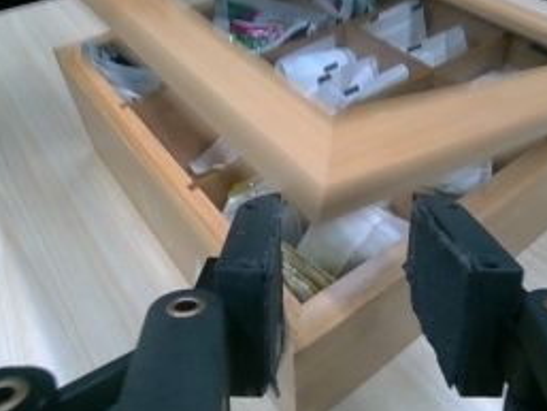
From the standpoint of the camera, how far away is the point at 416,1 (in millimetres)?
294

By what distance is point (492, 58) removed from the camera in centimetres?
25.8

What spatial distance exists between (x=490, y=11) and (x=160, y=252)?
0.796ft

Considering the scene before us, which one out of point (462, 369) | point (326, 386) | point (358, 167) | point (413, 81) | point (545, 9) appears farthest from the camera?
point (545, 9)

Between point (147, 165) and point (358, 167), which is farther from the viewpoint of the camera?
point (147, 165)

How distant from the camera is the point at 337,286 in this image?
15.0 centimetres

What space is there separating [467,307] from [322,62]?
0.22 m

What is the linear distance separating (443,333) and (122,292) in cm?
19.5

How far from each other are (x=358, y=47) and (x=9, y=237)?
0.23 meters

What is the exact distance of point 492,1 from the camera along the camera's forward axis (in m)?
0.28

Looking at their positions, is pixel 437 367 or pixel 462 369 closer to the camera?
pixel 462 369

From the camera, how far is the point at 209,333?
63 mm

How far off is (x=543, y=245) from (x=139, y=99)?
0.23 meters

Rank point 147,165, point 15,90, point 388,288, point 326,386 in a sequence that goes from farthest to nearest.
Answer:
point 15,90 → point 147,165 → point 326,386 → point 388,288

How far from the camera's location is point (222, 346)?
0.201 feet

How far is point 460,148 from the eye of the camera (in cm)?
14.2

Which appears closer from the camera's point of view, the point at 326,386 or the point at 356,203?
the point at 356,203

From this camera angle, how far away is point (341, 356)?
6.36 inches

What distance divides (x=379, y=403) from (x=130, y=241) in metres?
0.16

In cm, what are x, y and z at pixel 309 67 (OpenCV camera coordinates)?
(2.1, -7.9, 26.2)

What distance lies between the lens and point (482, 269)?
2.69 inches

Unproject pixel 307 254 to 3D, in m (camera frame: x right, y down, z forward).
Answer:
(0.014, 0.020, 0.187)

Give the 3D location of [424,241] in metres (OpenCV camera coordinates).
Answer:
(0.030, 0.007, 0.089)
